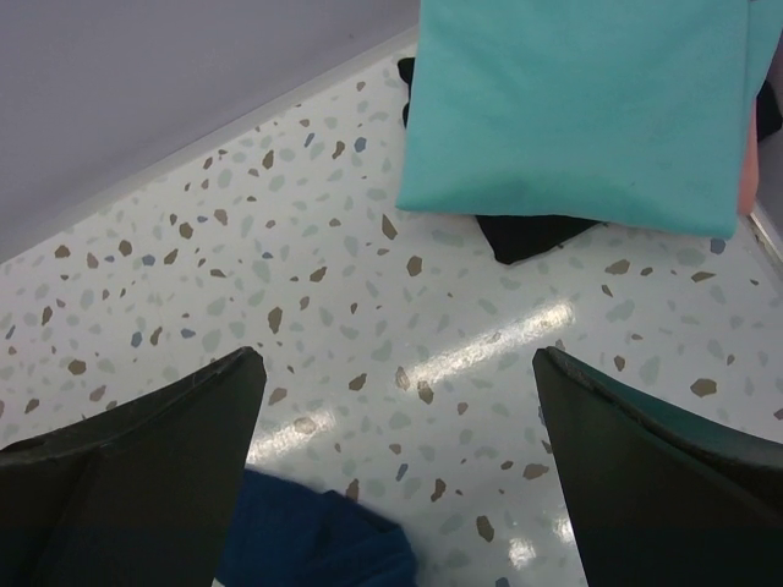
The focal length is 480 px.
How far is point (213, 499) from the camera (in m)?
0.111
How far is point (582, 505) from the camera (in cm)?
11.2
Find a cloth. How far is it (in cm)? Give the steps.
Pixel: (602, 109)
Edges: (413, 89), (748, 118)
Apparent span = sqrt((748 - 413)^2 + (118 - 89)^2) = 336 px
Actual span ≈ 23.7 cm
Distance = focal length * actual span / apparent span = 480 * 23.7 / 336 = 33.9 cm
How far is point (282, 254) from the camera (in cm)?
46.5
